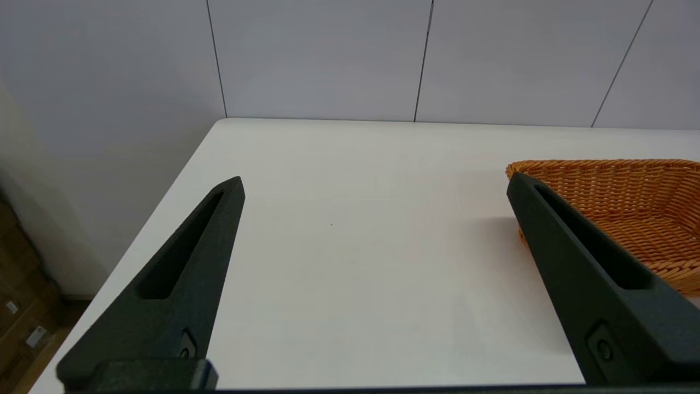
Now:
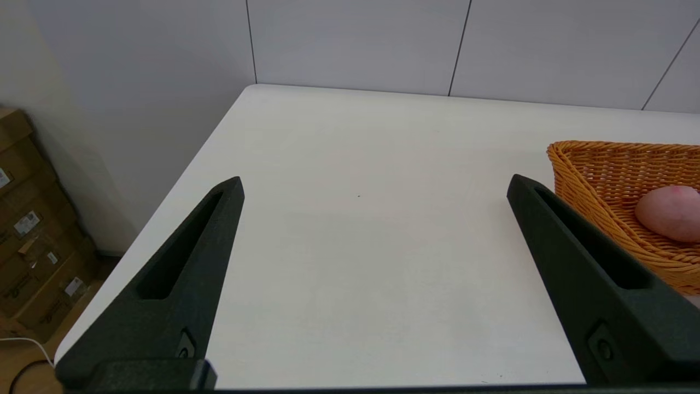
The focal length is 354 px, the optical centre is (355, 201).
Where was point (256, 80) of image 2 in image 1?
[225, 114]
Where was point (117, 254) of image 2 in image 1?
[85, 297]
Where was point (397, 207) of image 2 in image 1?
[369, 233]
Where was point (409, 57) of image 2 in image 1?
[374, 87]
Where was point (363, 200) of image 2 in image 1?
[335, 228]
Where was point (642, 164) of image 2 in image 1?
[592, 179]
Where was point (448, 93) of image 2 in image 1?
[414, 118]
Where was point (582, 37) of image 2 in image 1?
[531, 63]
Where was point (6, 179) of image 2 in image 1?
out of view
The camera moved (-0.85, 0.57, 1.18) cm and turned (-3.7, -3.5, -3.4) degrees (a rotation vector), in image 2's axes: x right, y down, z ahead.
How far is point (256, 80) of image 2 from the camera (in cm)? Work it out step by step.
Match in image 1: (225, 114)
Lens distortion: small
Without the rotation = (225, 114) rotated by (3.7, 3.5, 3.4) degrees = (253, 84)
Disparity in y = 84 - 80 = 4 px, too small to triangulate
Estimated depth: about 71.1 cm
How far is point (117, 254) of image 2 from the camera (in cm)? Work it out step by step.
Match in image 1: (85, 297)
Lens distortion: small
Without the rotation = (85, 297) rotated by (3.7, 3.5, 3.4) degrees = (117, 255)
Disparity in y = 255 - 254 = 1 px, too small to triangulate
Estimated depth: about 110.6 cm
